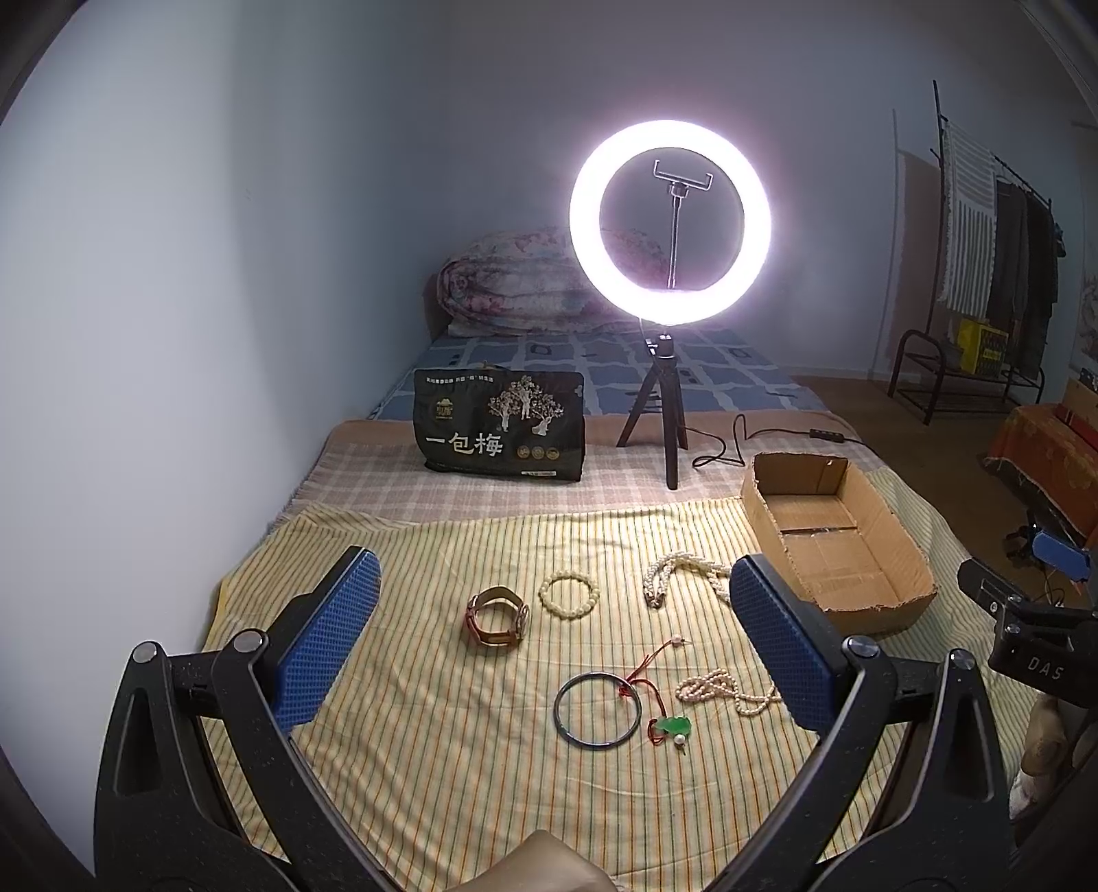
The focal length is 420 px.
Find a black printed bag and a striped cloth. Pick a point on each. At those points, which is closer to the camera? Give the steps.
Black printed bag: at (497, 423), depth ≈ 56.7 cm
Striped cloth: at (432, 742), depth ≈ 26.0 cm
Compare the depths: 26.0 < 56.7
Answer: striped cloth
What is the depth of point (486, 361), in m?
1.090
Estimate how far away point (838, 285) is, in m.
1.671
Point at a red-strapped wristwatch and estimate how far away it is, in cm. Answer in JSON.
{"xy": [501, 595], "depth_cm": 38.8}
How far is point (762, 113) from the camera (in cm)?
129.8
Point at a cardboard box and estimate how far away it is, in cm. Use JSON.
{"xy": [817, 515], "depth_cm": 46.8}
